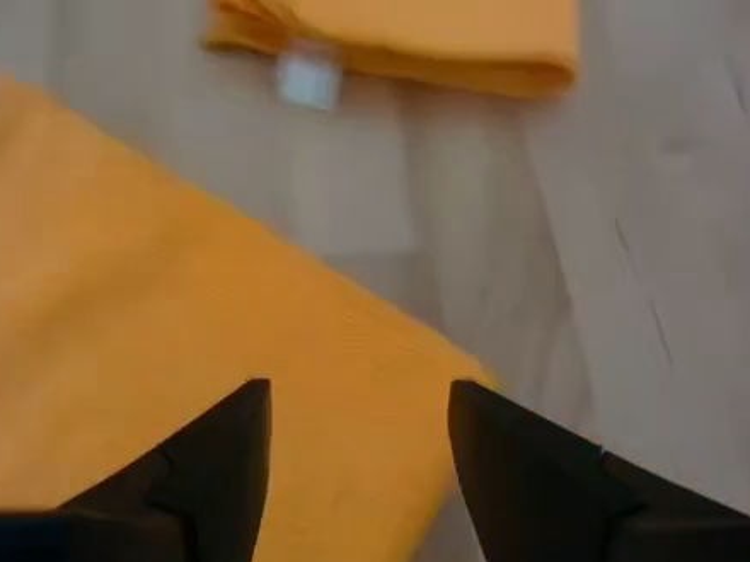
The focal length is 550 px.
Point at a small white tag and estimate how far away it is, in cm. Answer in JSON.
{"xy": [309, 70], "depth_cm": 20.7}
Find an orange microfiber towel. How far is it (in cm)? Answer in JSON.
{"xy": [55, 298], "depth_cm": 17.1}
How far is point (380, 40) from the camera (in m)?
0.201
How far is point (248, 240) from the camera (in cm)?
18.1
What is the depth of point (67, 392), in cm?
16.1
